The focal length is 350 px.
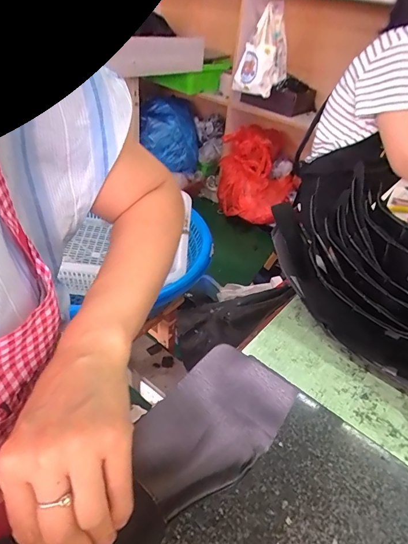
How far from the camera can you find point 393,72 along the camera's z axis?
76.1 cm

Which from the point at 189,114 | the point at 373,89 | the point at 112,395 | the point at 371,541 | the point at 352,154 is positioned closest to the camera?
the point at 112,395

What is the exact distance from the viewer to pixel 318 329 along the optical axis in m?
0.440

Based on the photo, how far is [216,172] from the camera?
2100 mm

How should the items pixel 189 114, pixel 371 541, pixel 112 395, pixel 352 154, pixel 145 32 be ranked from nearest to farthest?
pixel 112 395
pixel 371 541
pixel 352 154
pixel 145 32
pixel 189 114

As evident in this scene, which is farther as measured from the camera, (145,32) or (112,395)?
(145,32)

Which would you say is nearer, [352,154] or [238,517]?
[238,517]

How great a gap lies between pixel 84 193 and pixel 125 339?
12.4 cm

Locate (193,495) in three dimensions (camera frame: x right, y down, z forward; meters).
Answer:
(-0.007, 0.145, 0.231)

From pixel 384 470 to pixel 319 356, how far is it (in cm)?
13.9

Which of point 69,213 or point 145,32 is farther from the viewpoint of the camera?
point 145,32

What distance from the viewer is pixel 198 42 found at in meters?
1.770

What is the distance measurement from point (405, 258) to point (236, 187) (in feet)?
5.517

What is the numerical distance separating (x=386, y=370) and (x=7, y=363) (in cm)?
36.4

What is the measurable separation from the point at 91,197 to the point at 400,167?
0.759 m

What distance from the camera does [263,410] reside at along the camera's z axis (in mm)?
233

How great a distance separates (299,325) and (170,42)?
1.851 metres

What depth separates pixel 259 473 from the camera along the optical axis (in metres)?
0.278

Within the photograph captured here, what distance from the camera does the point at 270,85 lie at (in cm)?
161.8

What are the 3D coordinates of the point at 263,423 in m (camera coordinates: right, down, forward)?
(0.040, 0.100, 0.233)

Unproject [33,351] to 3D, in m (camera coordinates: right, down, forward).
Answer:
(-0.116, 0.054, 0.245)

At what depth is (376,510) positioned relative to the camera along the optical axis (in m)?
0.264

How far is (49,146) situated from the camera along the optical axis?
0.251m
